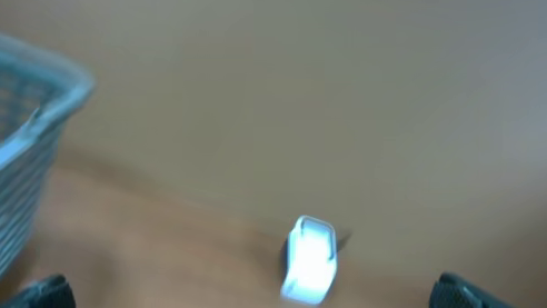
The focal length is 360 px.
Prompt: Given pixel (12, 216) and pixel (384, 237), return the one closer to the camera.
Response: Pixel (12, 216)

Prompt: which one is more distant pixel (3, 77) or pixel (122, 231)
Response: Pixel (122, 231)

Prompt: Quick one: pixel (15, 237) nearer the lens than pixel (505, 211)? (Y/N)
Response: Y

Prompt: distance from camera to pixel (516, 211)?
Response: About 32.6 inches

Prompt: For the log: distance between pixel (384, 237) and pixel (516, 211)?
Response: About 11.5 inches

Prompt: Roughly how far is pixel (15, 237) from pixel (505, 211) in the actual scene?
Response: About 36.6 inches

